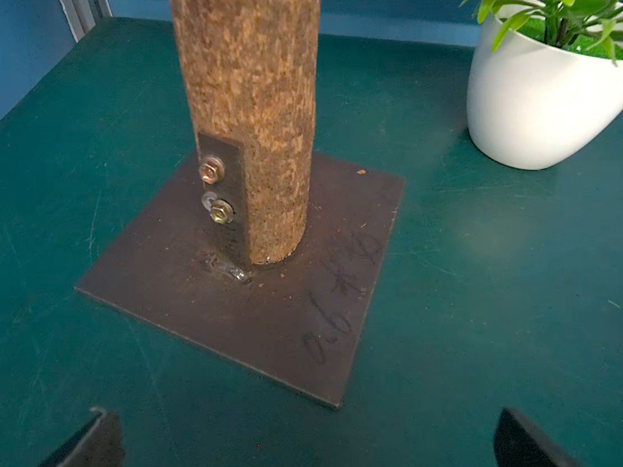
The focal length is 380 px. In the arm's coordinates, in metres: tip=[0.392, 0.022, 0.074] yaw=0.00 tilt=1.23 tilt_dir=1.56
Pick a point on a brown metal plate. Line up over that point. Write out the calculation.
Brown metal plate: pixel (260, 280)
Spot straight below the gripper: (305, 455)
Offset right in the picture ≈ -0.023 m
Offset up in the picture ≈ 0.069 m
Picture right, in the arm's axes = (cos(yaw), sin(yaw)) = (cos(0.00), sin(0.00)) = (1.000, 0.000)
Picture up, in the arm's axes = (-sin(yaw), cos(yaw)) = (0.000, 1.000)
Move = offset right × picture right + offset up × picture up = -0.023 × (1.000, 0.000) + 0.069 × (0.000, 1.000) = (-0.023, 0.069) m
New position = tip + move = (0.392, 0.022) + (-0.023, 0.069) = (0.369, 0.091) m
Length of the move = √((-0.023)² + 0.069²) = 0.073 m
Lined up before the move (within 0.02 m)? 0.073 ≥ 0.02, so no
